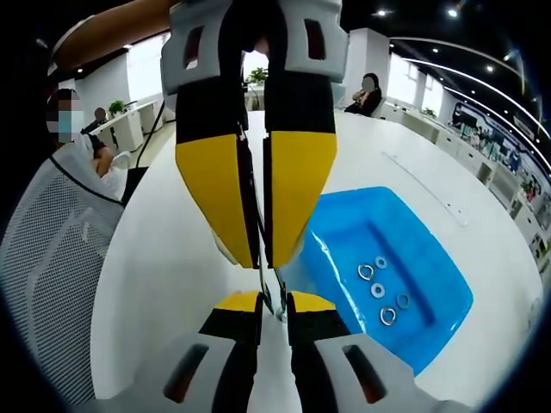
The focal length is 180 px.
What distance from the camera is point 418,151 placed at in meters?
0.48

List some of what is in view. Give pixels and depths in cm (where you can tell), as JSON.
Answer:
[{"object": "blue container", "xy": [344, 228], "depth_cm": 20.4}, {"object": "tweezers", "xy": [264, 284]}]

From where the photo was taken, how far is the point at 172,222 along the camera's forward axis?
208 millimetres

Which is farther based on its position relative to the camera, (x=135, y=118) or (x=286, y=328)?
(x=135, y=118)

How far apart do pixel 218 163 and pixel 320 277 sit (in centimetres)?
12.5

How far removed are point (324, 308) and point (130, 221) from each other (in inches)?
10.65

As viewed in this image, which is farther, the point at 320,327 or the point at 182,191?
the point at 182,191

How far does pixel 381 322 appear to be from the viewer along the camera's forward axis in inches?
4.74

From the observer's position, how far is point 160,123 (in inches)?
128.83

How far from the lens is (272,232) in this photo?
0.205ft

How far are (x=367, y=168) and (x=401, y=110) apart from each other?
114.28 inches

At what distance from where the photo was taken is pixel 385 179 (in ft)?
1.00

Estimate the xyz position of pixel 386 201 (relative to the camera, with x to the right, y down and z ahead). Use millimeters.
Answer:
(127, -10, 187)

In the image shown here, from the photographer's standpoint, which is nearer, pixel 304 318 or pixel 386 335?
pixel 304 318

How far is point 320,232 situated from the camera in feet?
0.64

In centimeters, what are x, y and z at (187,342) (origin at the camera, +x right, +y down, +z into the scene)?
(-3.4, 5.0, 4.9)

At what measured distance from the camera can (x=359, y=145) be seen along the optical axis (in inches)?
16.94

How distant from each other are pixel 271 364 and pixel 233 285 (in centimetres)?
7.9
